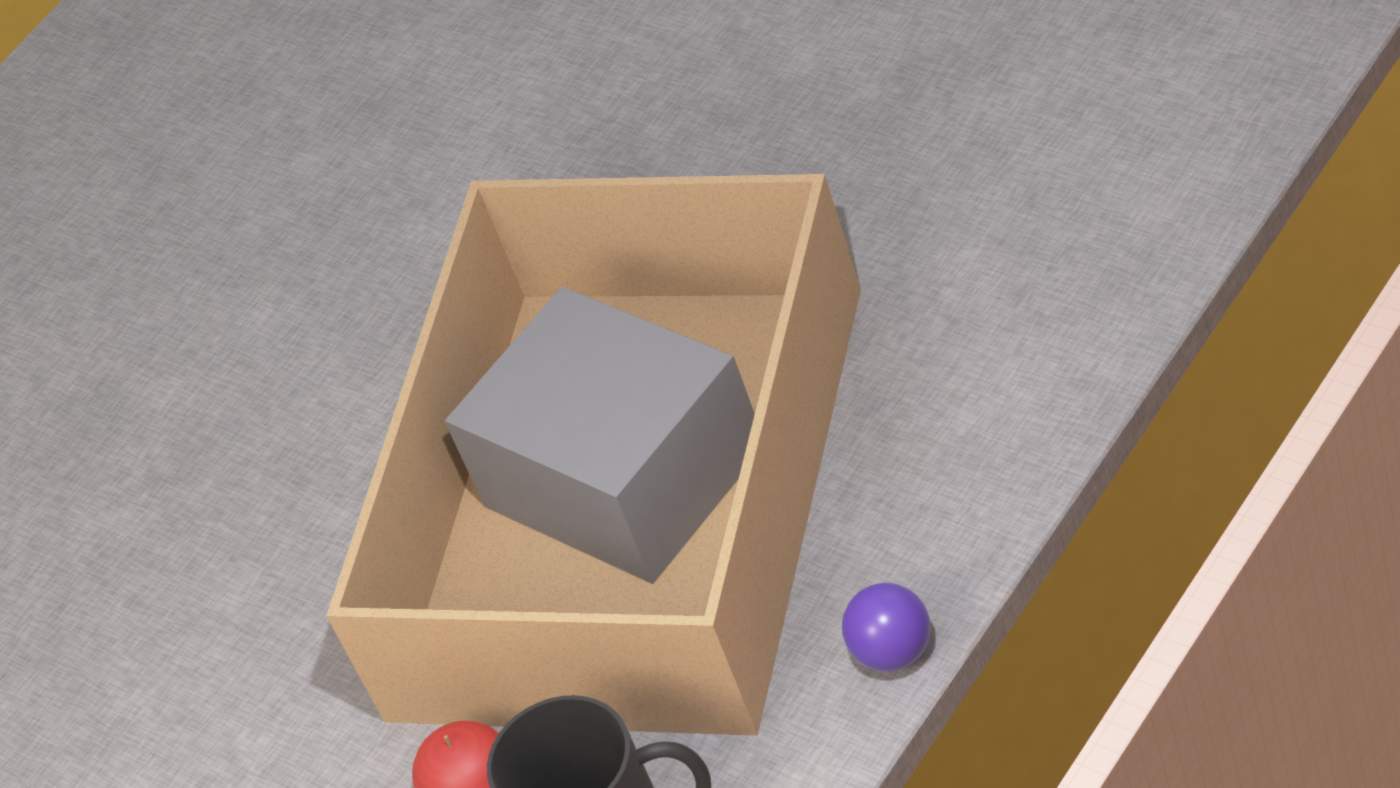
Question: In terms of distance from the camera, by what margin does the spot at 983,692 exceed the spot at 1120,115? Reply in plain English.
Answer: Around 0.75 metres deeper.

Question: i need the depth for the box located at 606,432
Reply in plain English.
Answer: I'd say 2.24 metres.

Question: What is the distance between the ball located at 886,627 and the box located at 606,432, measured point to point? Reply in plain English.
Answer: I get 0.24 metres.

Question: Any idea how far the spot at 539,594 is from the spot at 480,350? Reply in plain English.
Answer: Straight line: 0.20 metres.

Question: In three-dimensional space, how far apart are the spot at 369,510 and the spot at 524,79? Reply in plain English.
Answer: Around 0.53 metres, point to point.

